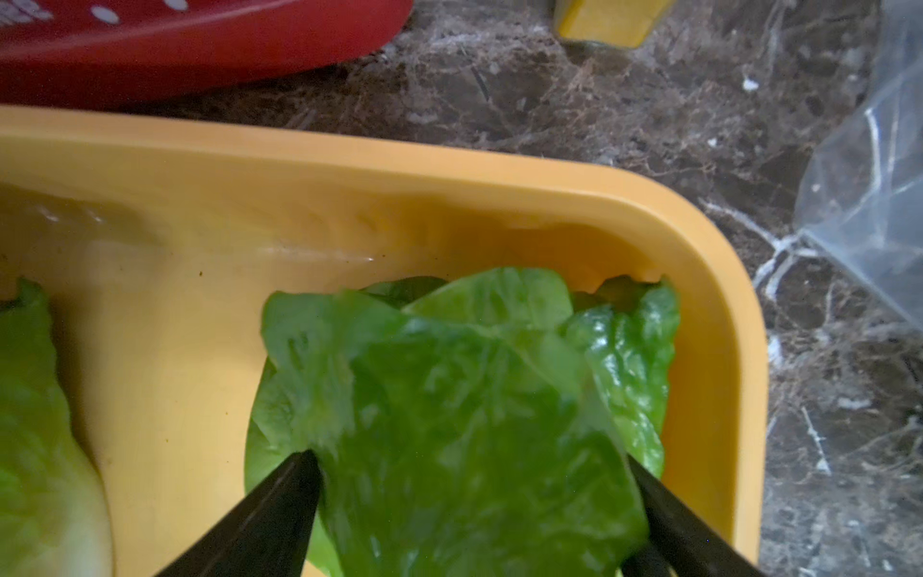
| tool tip to the yellow bottle along axis | 4.3 inches |
| lateral correction for the yellow bottle | 2.7 inches right |
| the yellow bottle vertical misalignment, end effector frame | 4.7 inches up |
